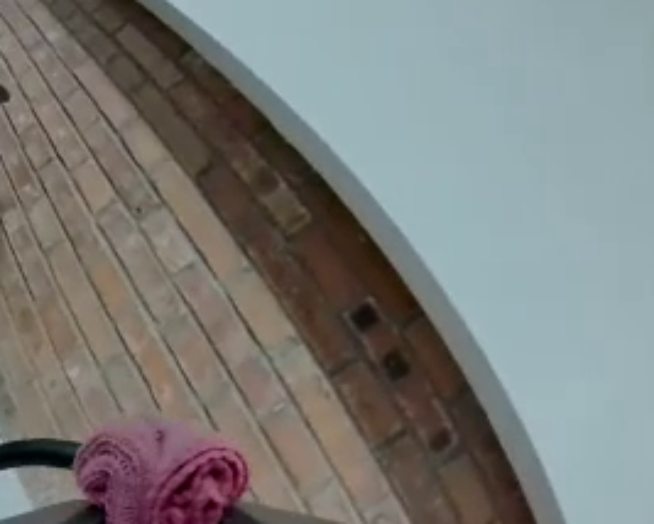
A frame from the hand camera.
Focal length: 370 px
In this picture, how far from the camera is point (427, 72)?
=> Approx. 45.9 centimetres.
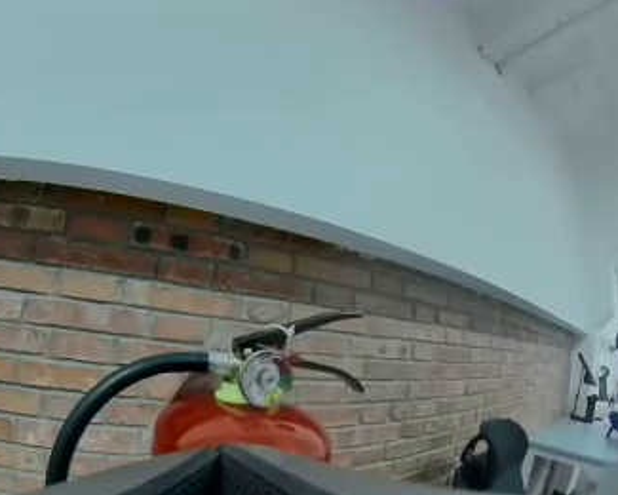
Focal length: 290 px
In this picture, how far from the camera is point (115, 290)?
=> Approx. 44.2 centimetres.
